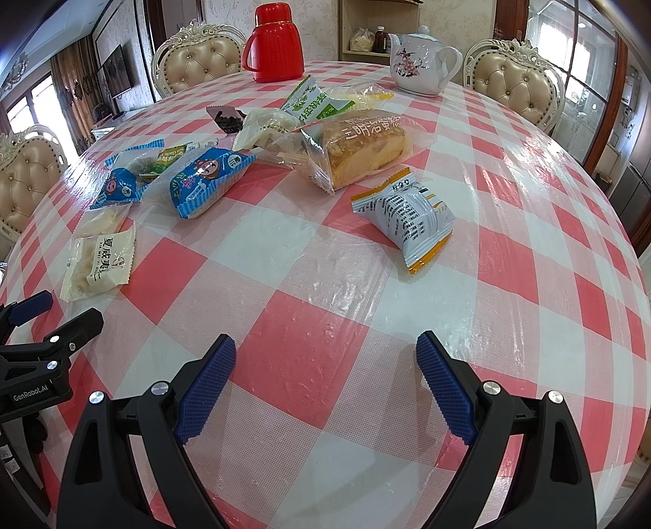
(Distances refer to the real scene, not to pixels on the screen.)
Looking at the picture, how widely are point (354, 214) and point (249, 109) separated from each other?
1.049 feet

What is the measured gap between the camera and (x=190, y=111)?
1.274 ft

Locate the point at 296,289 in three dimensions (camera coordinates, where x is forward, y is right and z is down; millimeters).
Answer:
(138, -16, 11)

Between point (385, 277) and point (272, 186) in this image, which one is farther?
point (272, 186)

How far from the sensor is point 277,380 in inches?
4.25

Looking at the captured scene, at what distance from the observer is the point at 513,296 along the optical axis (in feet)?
0.427

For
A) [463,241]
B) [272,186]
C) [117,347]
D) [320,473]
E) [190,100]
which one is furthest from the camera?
[190,100]

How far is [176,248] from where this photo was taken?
0.158 m

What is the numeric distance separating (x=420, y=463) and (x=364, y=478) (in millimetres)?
26

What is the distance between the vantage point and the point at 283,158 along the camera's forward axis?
0.193 m

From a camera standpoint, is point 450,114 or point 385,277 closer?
point 385,277

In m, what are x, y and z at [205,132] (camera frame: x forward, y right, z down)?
(0.290, -0.173, -0.197)

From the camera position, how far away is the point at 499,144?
279 millimetres

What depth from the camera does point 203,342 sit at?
0.118 m

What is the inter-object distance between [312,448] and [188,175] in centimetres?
18.9

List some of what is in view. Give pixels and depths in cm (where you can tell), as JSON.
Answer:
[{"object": "green packet", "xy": [315, 100], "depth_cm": 20.4}, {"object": "white-and-orange packet", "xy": [407, 216], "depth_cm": 13.5}, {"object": "red thermos", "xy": [275, 45]}, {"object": "wrapped sandwich cake", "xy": [358, 147], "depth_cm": 16.3}, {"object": "white flowered teapot", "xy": [421, 61]}]

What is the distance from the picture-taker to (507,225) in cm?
17.0

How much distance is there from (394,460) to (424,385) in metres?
0.039
